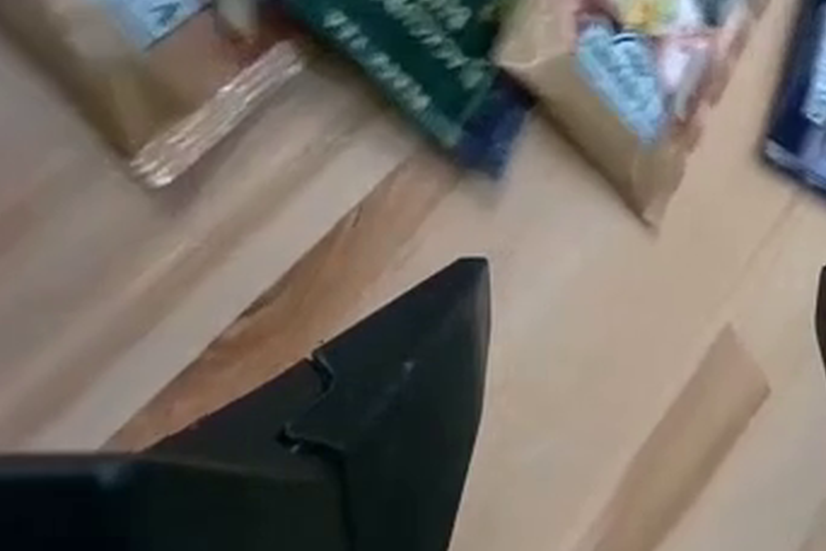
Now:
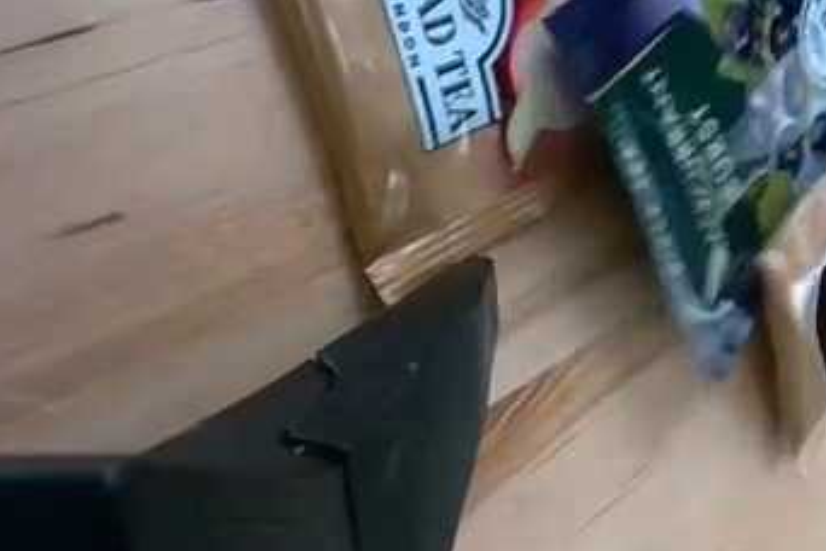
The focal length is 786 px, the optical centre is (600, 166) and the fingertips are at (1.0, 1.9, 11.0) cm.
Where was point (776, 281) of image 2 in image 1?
[536, 77]
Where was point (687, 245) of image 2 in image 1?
[428, 78]
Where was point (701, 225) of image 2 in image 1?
[439, 57]
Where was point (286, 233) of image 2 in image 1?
[51, 151]
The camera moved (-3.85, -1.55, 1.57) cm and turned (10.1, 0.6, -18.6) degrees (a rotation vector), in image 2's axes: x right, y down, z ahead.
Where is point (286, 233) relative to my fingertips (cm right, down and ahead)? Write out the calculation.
Match in image 1: (51, 151)
Lens distortion: small
Corrected for the turn = (51, 151) rotated by (-10.1, -0.6, 18.6) degrees = (54, 111)
Parallax in x = 54 - 286 = -232 px
Pixels from centre = 54 - 600 = -546 px
Depth = (focal length · move right - pixels from centre · move ahead) / parallax = (786 · (-3.85) - (-546) · 1.57) / (-232) = (-3026.1 - (-857.22)) / (-232) = -2168.88 / (-232) = 9.3 cm
Right of the camera = (x - centre x) · depth / focal length = (286 - 600) · 9.3 / 786 = -3.7 cm
Down from the camera = (y - centre y) · depth / focal length = (233 - 166) · 9.3 / 786 = 0.8 cm
From the fingertips = (right, down, depth) - fingertips = (-3.7, 0.8, 9.3) - (1.0, 1.9, 11.0) = (-4.7, -1.1, -1.7) cm
Is that point where the fingertips would close? maybe
